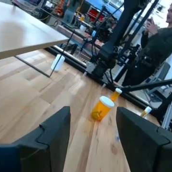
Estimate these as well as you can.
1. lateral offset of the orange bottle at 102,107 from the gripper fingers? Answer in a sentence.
To line the gripper up with the orange bottle at 102,107, it needs to move 4.7 centimeters to the right.
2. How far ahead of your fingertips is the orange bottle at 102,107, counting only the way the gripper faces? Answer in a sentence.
Along the gripper's pointing direction, the orange bottle at 102,107 lies ahead of the fingertips by 29.4 centimeters.
